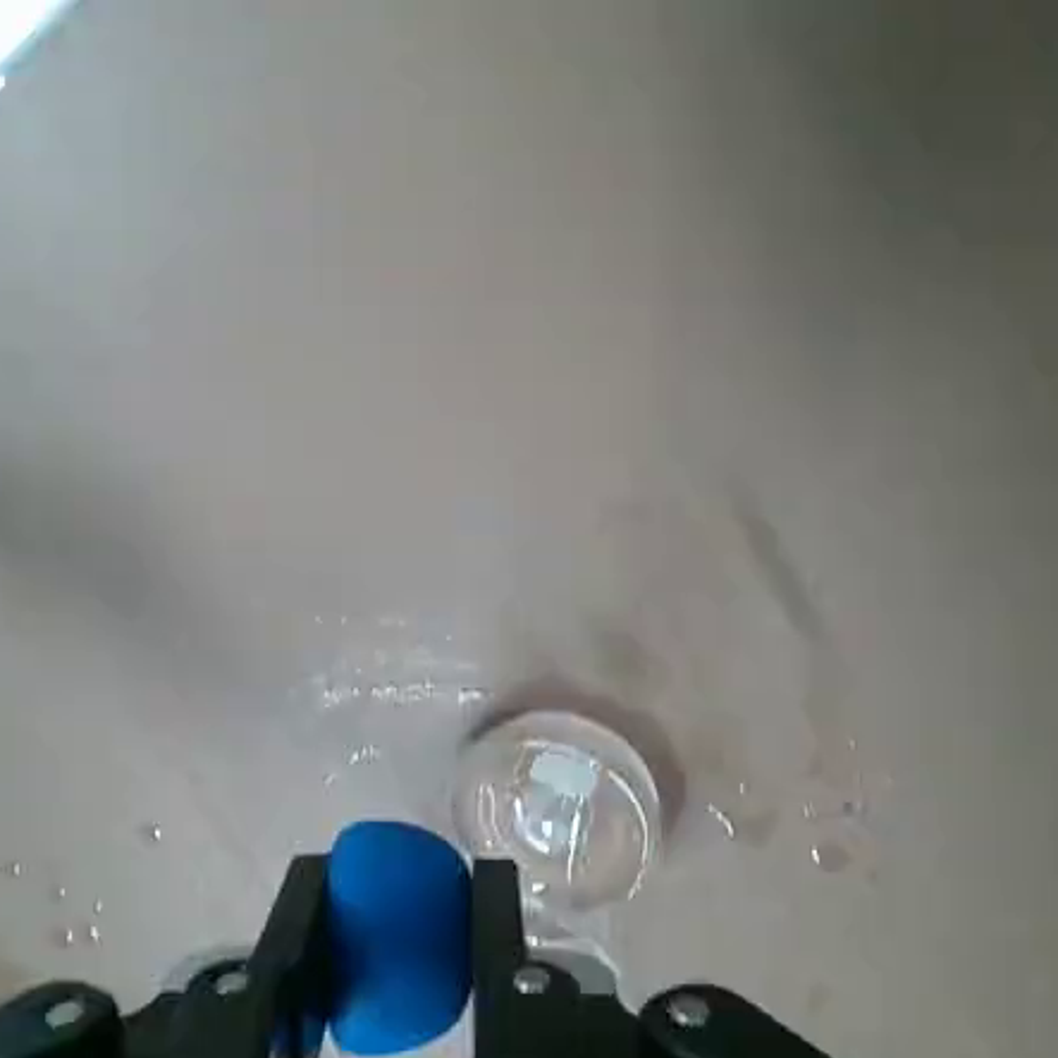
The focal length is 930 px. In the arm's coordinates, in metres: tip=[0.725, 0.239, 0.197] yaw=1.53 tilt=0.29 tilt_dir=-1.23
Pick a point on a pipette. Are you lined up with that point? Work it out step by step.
Pipette: at (392, 939)
Going straight down, the gripper lands at: (408, 901)
Gap right in the picture ≈ 0.006 m
Gap up in the picture ≈ 0.009 m, ignoring height (the point only appears below the landing spot because of the viewpoint)
Picture right, in the arm's axes = (cos(yaw), sin(yaw)) = (cos(1.53), sin(1.53)) = (0.041, 0.999)
Picture up, in the arm's axes = (-sin(yaw), cos(yaw)) = (-0.999, 0.041)
Move = gap right × picture right + gap up × picture up = 0.006 × (0.041, 0.999) + 0.009 × (-0.999, 0.041) = (-0.009, 0.006) m
New position = tip + move = (0.725, 0.239) + (-0.009, 0.006) = (0.716, 0.245) m
Length of the move = √((-0.009)² + 0.006²) = 0.011 m
Lined up (within 0.02 m)? 0.011 < 0.02, so yes
